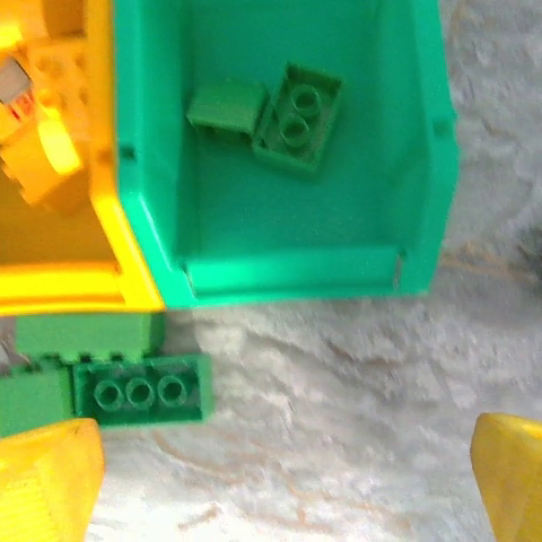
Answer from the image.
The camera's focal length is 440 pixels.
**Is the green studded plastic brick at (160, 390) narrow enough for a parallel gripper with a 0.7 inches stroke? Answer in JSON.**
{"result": false}

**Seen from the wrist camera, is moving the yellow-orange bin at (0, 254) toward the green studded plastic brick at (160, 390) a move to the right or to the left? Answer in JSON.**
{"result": "right"}

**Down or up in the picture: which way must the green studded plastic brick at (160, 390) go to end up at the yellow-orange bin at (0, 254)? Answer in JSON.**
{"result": "up"}

